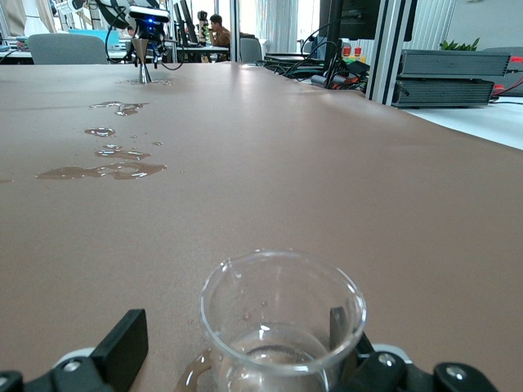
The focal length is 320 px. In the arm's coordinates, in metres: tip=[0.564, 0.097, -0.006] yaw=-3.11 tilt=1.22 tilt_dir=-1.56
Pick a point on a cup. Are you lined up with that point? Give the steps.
Cup: at (282, 322)
Going straight down, the gripper lands at: (242, 325)
Gap right in the image ≈ 0.022 m
Gap up in the image ≈ 0.001 m
Image right, in the arm's axes = (cos(yaw), sin(yaw)) = (cos(-3.11), sin(-3.11)) = (-1.000, -0.032)
Image up, in the arm's axes = (-sin(yaw), cos(yaw)) = (0.032, -1.000)
Move = gap right × image right + gap up × image up = 0.022 × (-1.000, -0.032) + 0.001 × (0.032, -1.000) = (-0.022, -0.002) m
New position = tip + move = (0.564, 0.097) + (-0.022, -0.002) = (0.542, 0.095) m
Distance to move = √((-0.022)² + (-0.002)²) = 0.022 m
Lined up (within 0.02 m)? 0.022 ≥ 0.02, so no
